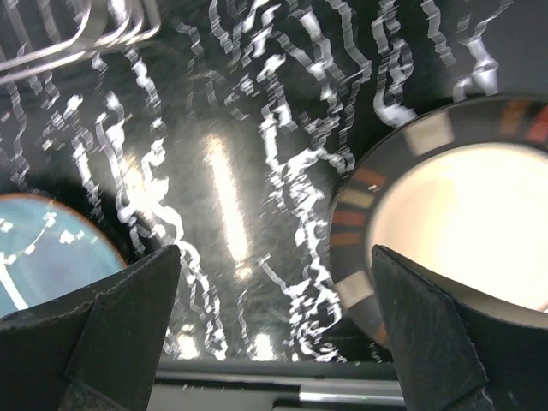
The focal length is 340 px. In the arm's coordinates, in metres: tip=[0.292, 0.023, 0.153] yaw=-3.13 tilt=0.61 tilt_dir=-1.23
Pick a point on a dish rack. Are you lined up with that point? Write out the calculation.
Dish rack: at (46, 34)
Spot straight below the gripper: (313, 183)
Offset right in the picture ≈ -0.234 m
Offset up in the picture ≈ 0.125 m
Picture right, in the arm's axes = (cos(yaw), sin(yaw)) = (cos(-3.13), sin(-3.13)) = (-1.000, -0.012)
Picture up, in the arm's axes = (-sin(yaw), cos(yaw)) = (0.012, -1.000)
Move = offset right · picture right + offset up · picture up = -0.234 · (-1.000, -0.012) + 0.125 · (0.012, -1.000) = (0.236, -0.122) m
Target = tip + move = (0.292, 0.023) + (0.236, -0.122) = (0.528, -0.099) m
Length of the move = √(0.236² + (-0.122)²) = 0.266 m
Lined up (within 0.02 m)? 0.266 ≥ 0.02, so no
